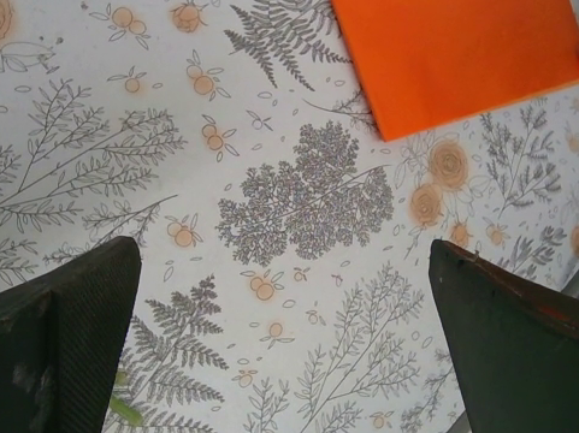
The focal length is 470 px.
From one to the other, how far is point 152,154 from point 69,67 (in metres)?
0.066

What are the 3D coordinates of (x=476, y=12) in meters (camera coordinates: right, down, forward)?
(0.158, -0.173, 0.391)

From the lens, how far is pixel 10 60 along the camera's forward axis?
9.54 inches

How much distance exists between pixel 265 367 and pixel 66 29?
228 millimetres

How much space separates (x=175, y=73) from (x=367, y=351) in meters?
0.217

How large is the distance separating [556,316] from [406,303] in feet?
0.843

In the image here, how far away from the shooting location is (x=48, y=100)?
0.249m

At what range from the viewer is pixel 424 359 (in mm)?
338

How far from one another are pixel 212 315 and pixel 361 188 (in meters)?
0.134

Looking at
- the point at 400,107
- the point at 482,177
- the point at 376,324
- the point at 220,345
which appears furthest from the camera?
the point at 482,177

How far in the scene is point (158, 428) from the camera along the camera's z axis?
0.850 feet

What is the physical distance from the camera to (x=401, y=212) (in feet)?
1.122

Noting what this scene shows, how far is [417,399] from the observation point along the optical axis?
0.332m

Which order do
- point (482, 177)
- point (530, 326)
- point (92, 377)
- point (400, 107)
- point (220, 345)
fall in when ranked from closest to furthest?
point (530, 326) < point (92, 377) < point (220, 345) < point (400, 107) < point (482, 177)

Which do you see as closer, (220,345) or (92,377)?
(92,377)

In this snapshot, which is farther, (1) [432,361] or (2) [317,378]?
(1) [432,361]

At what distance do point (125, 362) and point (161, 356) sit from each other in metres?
0.019

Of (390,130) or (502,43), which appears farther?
(502,43)

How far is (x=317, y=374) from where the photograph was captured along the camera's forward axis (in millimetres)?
302

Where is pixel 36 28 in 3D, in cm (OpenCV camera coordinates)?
(-13.9, -10.4, 24.9)

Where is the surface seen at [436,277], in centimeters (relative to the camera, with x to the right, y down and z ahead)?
(4.4, 1.8, 14.3)

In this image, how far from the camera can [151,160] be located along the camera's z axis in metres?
0.270

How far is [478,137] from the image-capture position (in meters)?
0.383
